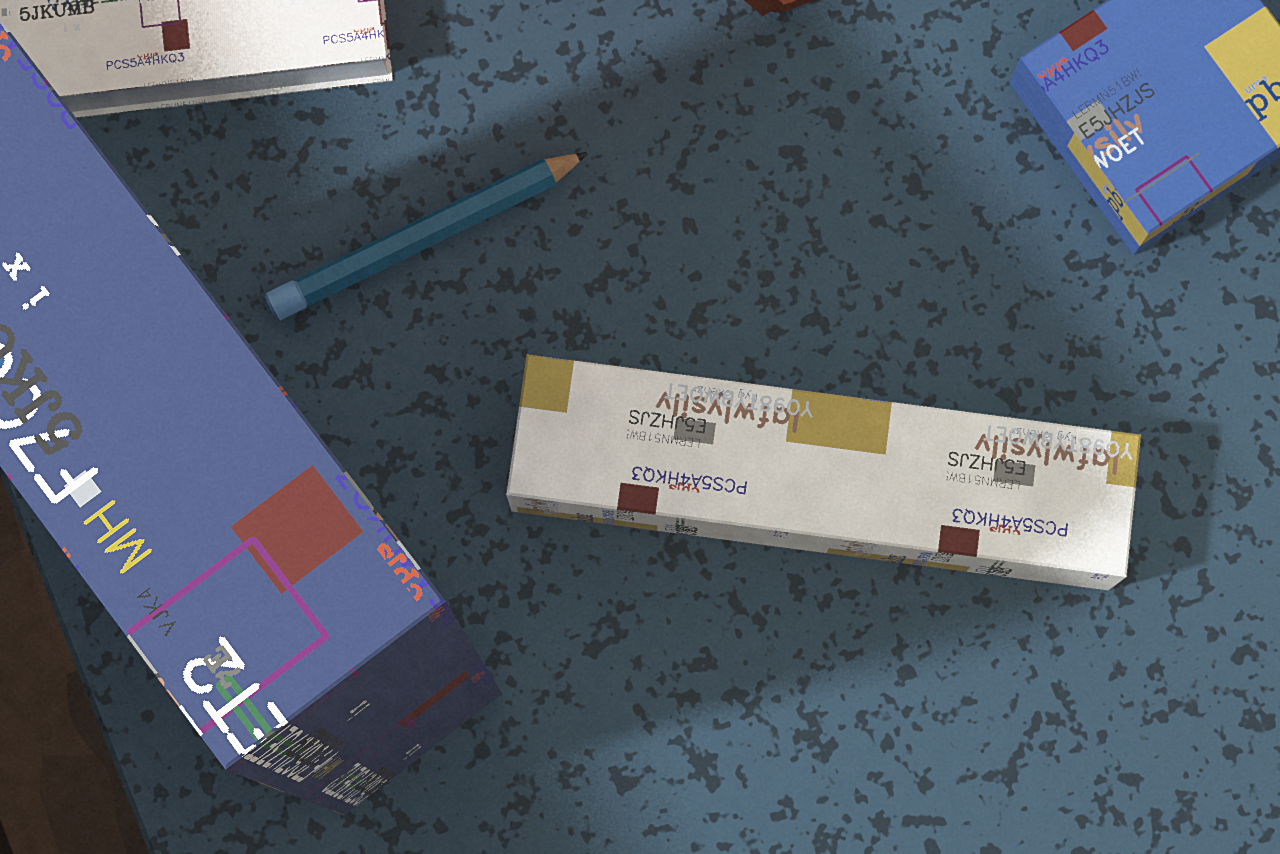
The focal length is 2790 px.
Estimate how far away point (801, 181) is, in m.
0.916
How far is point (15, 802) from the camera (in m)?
1.654
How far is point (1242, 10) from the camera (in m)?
0.896
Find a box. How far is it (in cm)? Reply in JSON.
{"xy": [824, 473], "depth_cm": 86.2}
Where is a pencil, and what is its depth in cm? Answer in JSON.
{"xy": [419, 235], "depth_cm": 90.4}
